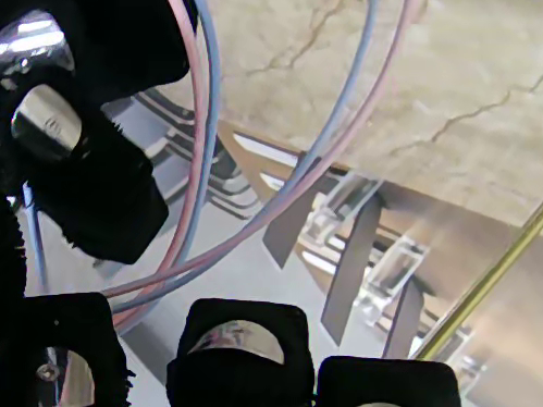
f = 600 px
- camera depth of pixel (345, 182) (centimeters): 70.5
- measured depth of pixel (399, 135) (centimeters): 51.8
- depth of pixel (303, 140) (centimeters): 68.7
